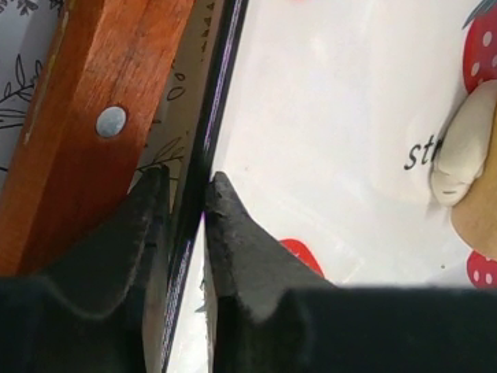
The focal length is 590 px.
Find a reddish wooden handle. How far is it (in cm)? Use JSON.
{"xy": [122, 19], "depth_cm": 11.1}
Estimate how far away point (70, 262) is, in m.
0.09
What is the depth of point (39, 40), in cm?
11.5
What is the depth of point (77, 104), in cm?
11.2
